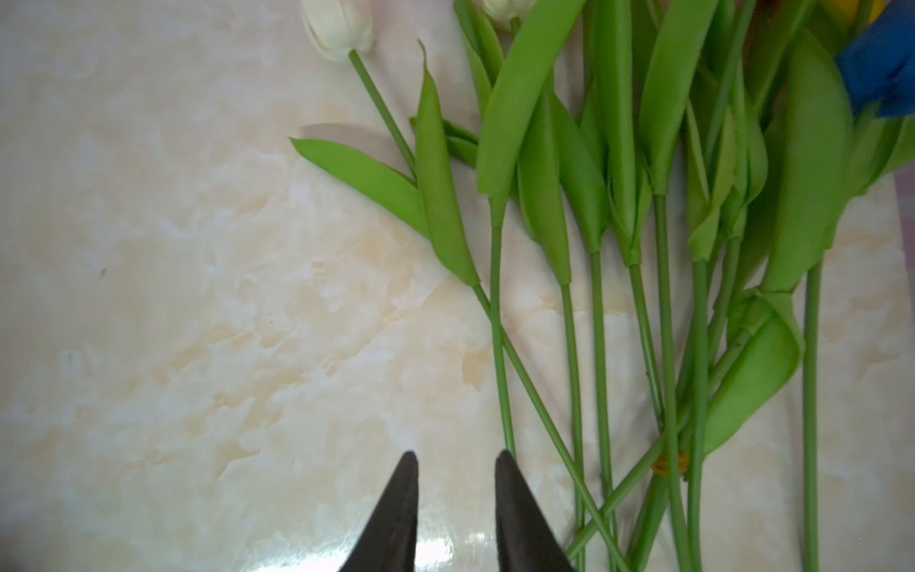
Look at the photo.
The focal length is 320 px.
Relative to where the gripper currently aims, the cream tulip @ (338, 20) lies 5.4 centimetres to the left and 12.6 centimetres up.
